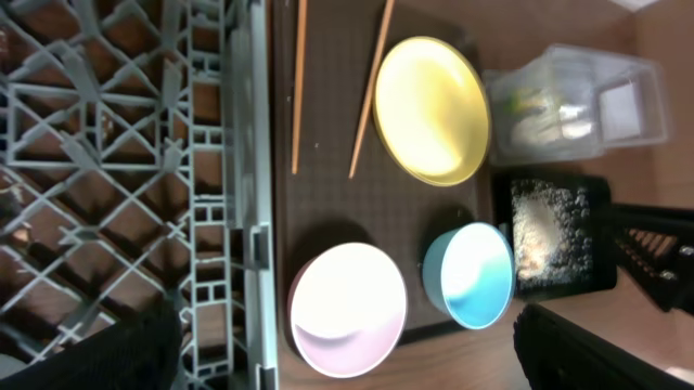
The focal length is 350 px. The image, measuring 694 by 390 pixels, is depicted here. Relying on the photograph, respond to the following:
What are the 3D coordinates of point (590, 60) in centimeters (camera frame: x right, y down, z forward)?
(37.9, -21.3, 54.9)

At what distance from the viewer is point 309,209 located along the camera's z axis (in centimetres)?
35.9

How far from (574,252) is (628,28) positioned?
1.878ft

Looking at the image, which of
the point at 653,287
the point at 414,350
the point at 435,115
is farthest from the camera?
the point at 435,115

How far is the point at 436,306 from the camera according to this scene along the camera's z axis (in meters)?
0.418

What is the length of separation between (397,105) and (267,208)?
0.243m

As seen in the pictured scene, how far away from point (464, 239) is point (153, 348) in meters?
0.396

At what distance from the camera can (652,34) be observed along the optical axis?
0.779 meters

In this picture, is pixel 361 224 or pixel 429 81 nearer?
pixel 361 224

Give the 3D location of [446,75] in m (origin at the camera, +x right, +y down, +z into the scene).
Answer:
(0.125, -0.156, 0.457)

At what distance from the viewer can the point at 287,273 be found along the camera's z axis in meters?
0.340

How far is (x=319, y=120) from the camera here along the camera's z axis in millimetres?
374

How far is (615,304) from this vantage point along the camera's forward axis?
0.640m

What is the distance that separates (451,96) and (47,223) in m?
0.440

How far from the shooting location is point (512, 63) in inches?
21.70

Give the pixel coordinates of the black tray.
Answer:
(596, 238)

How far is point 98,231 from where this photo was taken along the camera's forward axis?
10.50 inches

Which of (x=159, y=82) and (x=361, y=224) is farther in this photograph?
(x=361, y=224)
